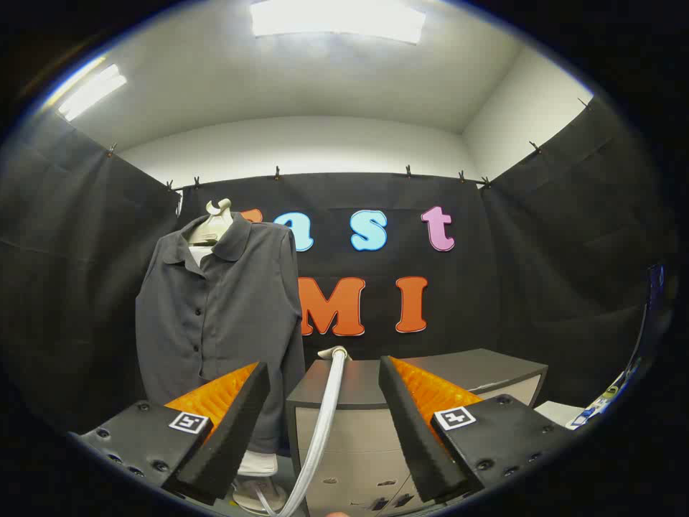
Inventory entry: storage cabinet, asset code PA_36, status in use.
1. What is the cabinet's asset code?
PA_36
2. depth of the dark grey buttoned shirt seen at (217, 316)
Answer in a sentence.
It's 46.5 centimetres away.
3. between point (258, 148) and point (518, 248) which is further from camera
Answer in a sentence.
The farther one is point (258, 148).
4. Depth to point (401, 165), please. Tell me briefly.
Around 200.2 centimetres.
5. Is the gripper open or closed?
The gripper is open.
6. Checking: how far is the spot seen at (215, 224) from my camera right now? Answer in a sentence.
The spot seen at (215, 224) sits about 57.2 centimetres away.
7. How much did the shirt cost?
Can't tell from the photo.
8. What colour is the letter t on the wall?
Pink.
